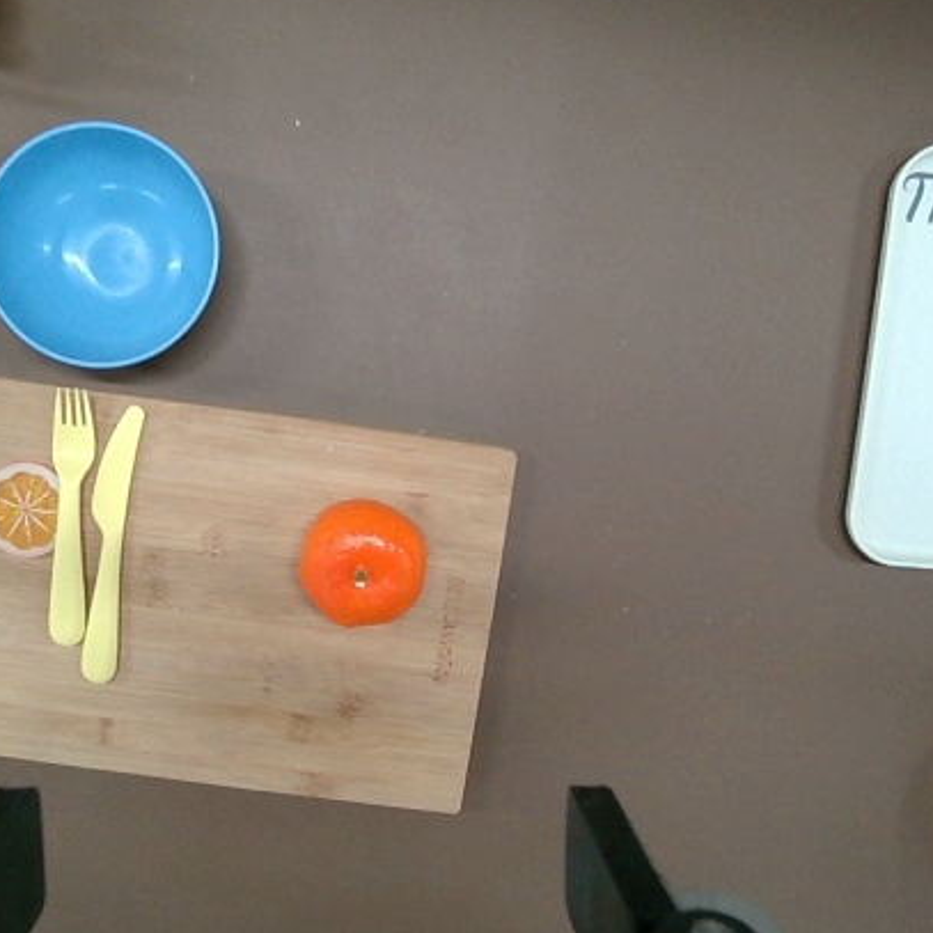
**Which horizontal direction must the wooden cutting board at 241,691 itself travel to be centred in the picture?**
right

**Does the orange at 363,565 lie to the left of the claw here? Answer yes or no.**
No.

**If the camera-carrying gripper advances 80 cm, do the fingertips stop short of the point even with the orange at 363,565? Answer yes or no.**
No.

